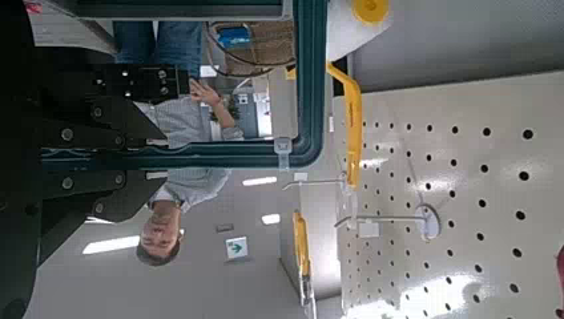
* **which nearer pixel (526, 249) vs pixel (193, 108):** Pixel (526, 249)
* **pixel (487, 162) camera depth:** 22 cm
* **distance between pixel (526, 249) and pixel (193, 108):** 130 cm
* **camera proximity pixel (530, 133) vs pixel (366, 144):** Pixel (530, 133)
